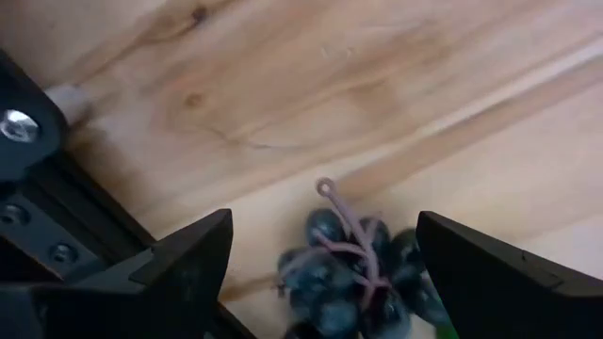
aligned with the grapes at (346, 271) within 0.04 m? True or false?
true

